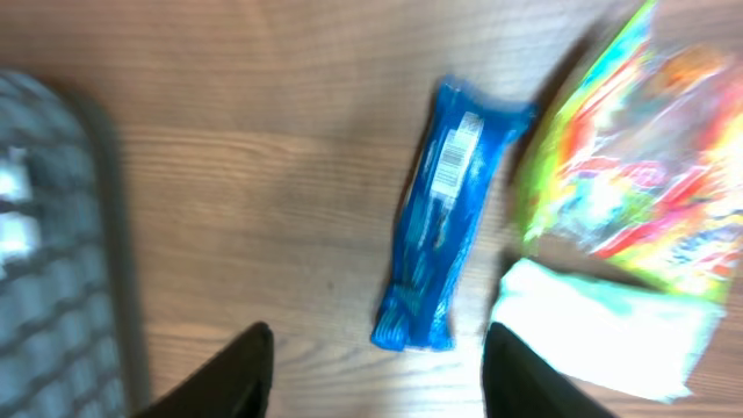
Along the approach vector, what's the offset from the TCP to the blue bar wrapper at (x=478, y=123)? About 14.0cm.
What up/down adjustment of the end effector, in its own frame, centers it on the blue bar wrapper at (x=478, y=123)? Up by 2.3cm.
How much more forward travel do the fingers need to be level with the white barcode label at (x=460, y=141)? About 13.9cm.
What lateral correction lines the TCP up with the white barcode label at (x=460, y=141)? Right by 5.0cm.
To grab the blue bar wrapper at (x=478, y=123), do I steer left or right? Right.
